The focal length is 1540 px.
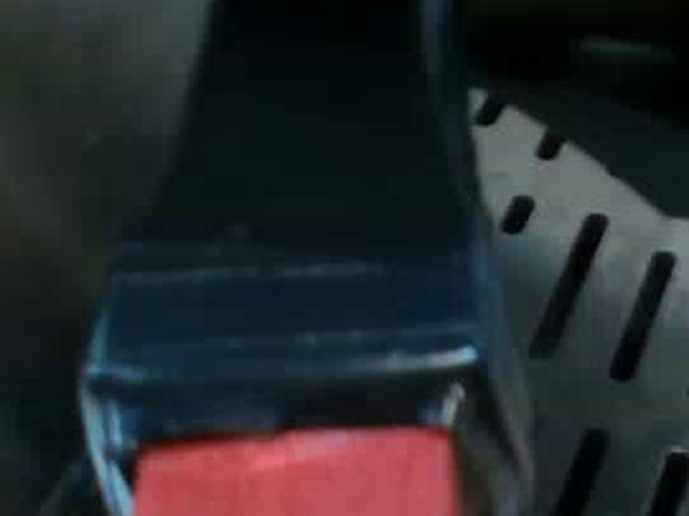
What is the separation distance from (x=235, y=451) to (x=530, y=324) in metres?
0.208

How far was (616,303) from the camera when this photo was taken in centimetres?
29.2

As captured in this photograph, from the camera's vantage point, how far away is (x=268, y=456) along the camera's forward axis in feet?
0.276

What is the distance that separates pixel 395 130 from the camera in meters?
0.103

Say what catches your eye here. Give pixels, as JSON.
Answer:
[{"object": "handle", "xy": [311, 171]}]

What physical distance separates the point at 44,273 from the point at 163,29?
0.048 metres

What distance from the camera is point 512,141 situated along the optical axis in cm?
32.8

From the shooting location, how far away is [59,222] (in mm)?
244

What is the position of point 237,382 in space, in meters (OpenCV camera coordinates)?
(-0.006, 0.007, 0.086)

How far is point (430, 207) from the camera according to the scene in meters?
0.097

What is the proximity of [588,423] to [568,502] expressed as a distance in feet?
0.058

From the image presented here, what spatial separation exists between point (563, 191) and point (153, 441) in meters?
0.238

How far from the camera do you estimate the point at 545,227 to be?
307 mm

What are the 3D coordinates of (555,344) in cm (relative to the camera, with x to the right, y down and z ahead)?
(3.9, 1.6, 28.5)

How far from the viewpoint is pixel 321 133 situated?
0.341 feet
